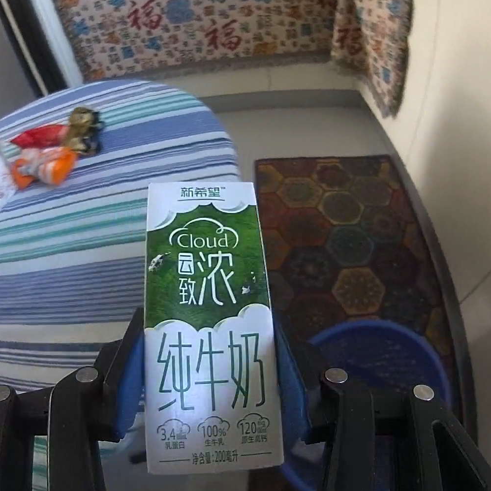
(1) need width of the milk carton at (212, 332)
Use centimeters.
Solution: Around 4.8 cm.
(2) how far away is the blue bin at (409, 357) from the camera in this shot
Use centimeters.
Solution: Around 35.4 cm.
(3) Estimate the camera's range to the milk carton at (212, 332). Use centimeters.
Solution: Around 10.7 cm.
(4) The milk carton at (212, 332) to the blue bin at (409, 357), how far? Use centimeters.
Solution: Around 41.1 cm.
